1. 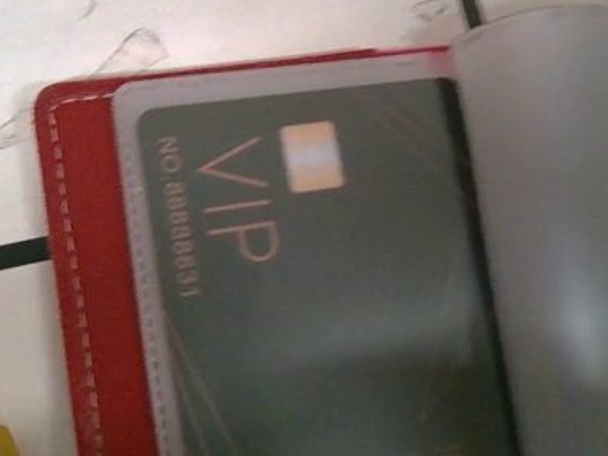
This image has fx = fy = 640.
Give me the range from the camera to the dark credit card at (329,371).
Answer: roughly 9.6 centimeters
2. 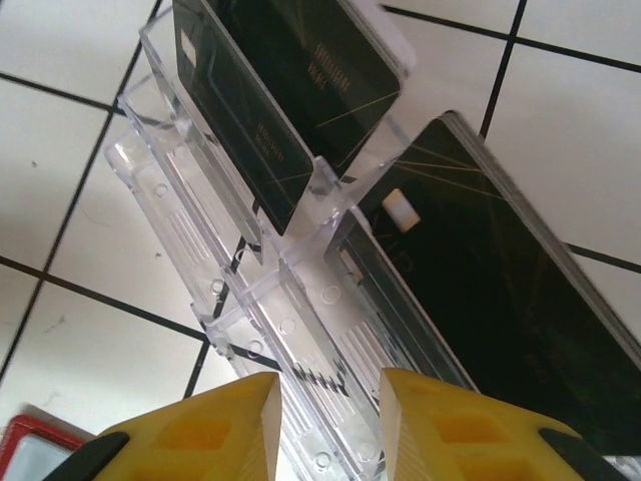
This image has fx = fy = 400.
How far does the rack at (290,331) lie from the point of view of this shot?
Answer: roughly 19.6 centimeters
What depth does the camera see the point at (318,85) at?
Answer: roughly 11.1 centimeters
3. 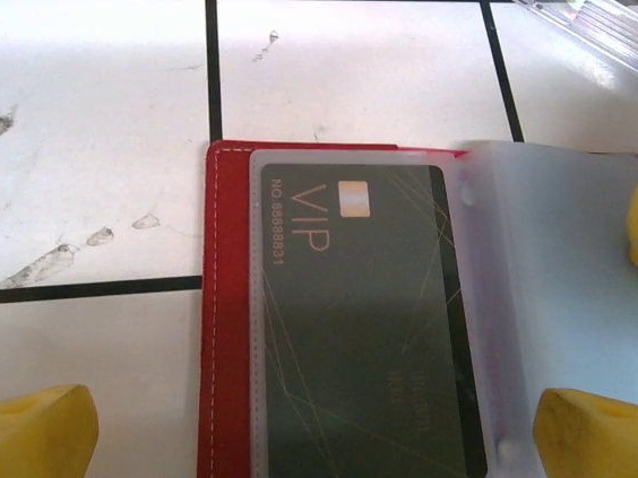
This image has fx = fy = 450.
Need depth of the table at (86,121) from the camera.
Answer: roughly 13.3 centimeters
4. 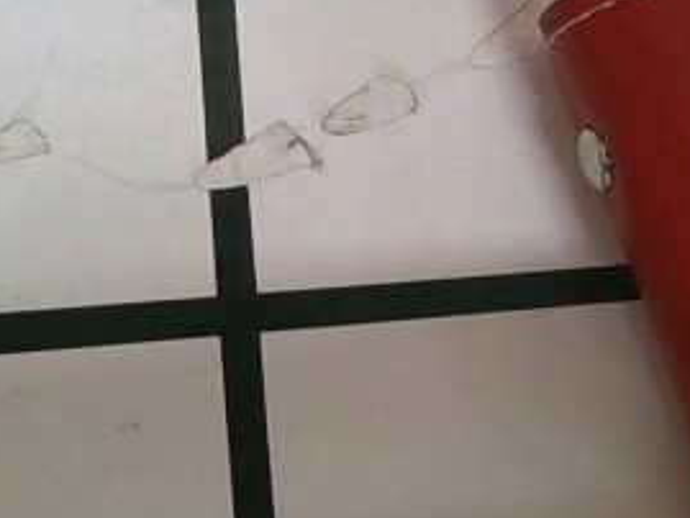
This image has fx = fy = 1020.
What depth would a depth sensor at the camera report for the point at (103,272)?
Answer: roughly 10.3 centimeters
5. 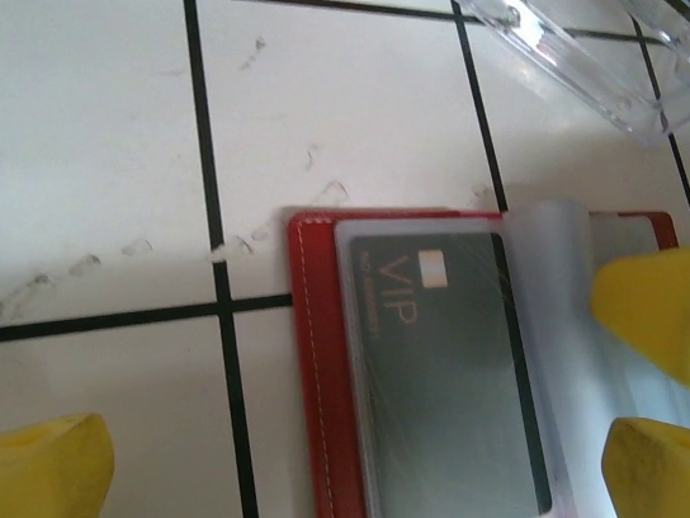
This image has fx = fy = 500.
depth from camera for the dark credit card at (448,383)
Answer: roughly 14.3 centimeters
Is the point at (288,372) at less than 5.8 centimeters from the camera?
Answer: no
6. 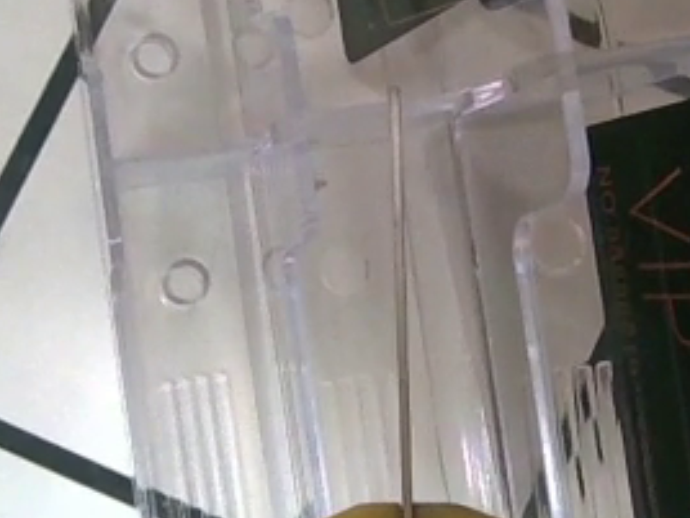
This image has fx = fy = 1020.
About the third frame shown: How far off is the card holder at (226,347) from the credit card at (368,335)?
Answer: roughly 3.7 centimeters
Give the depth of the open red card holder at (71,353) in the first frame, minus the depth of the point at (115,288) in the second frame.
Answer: -11.3 centimeters
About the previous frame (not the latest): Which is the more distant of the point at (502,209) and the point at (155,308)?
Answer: the point at (502,209)
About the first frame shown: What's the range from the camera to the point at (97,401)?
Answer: roughly 9.4 centimeters
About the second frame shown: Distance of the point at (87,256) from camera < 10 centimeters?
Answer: no
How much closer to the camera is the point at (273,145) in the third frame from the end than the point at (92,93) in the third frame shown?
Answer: 3.0 centimeters
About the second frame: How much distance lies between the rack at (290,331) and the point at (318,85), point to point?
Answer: roughly 12.3 centimeters
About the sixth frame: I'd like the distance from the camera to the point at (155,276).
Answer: roughly 16.4 centimeters
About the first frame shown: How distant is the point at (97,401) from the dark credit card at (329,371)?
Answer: roughly 3.4 centimeters
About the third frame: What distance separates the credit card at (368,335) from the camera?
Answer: roughly 11.6 centimeters
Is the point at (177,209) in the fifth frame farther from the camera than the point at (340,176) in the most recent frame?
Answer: no
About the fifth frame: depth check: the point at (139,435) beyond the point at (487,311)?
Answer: no
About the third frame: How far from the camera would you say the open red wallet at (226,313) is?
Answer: roughly 11.8 centimeters
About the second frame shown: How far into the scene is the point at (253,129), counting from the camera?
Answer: roughly 13.0 centimeters
